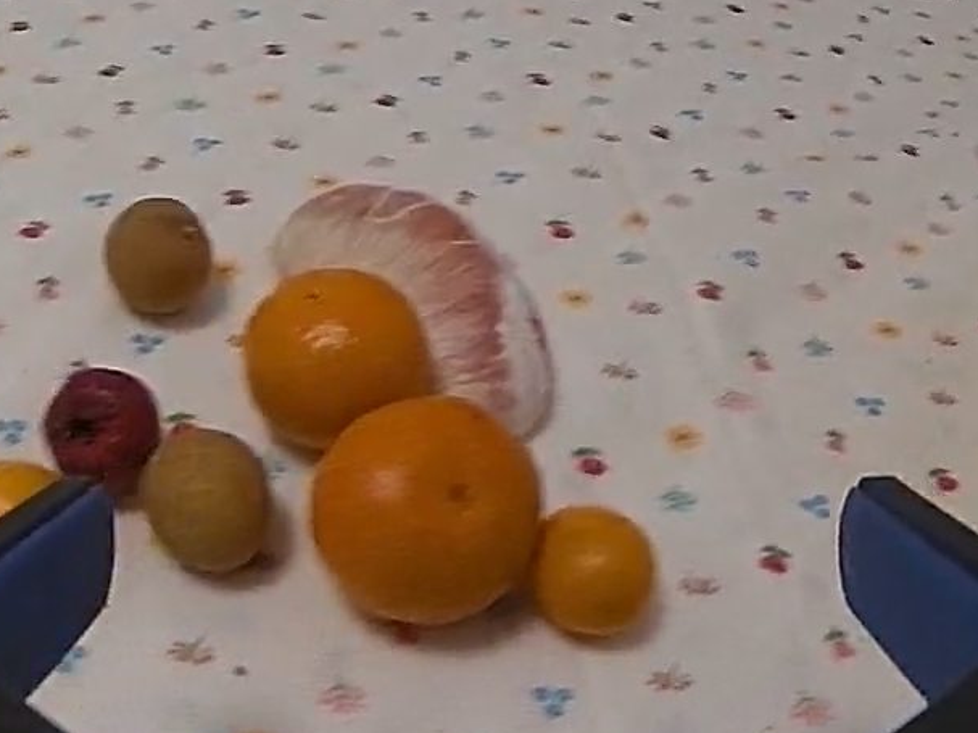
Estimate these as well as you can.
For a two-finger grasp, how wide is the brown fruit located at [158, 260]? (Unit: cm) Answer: 2.5 cm
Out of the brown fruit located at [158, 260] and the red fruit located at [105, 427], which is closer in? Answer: the red fruit
